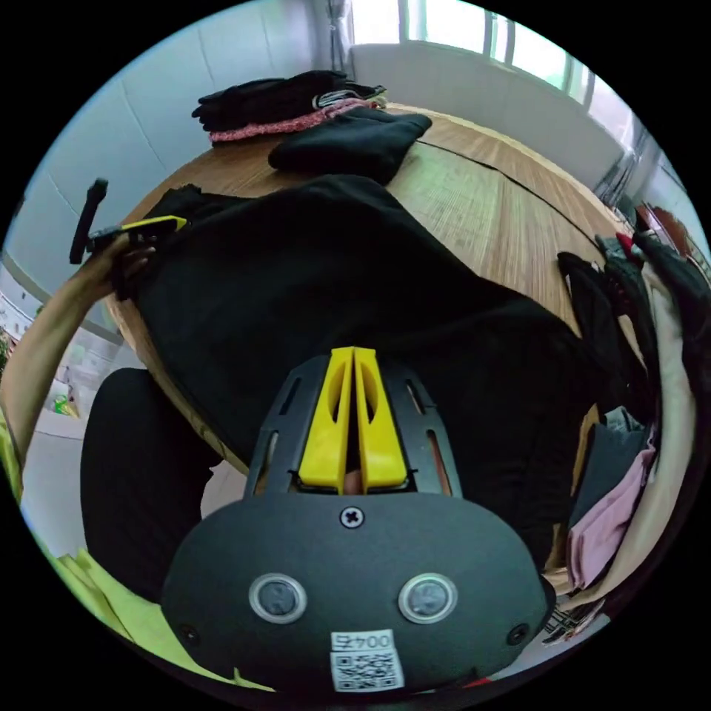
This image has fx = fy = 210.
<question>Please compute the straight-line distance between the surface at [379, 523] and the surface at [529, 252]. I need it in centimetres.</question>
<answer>43.7 centimetres.</answer>
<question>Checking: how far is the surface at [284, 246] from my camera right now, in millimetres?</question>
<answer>209 millimetres.</answer>
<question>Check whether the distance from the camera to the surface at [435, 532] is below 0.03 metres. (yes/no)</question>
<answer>No.</answer>
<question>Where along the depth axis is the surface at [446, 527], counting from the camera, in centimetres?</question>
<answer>4.1 centimetres.</answer>
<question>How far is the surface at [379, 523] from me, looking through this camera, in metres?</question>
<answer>0.043 metres.</answer>
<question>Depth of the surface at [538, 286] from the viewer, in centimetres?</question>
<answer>23.9 centimetres.</answer>
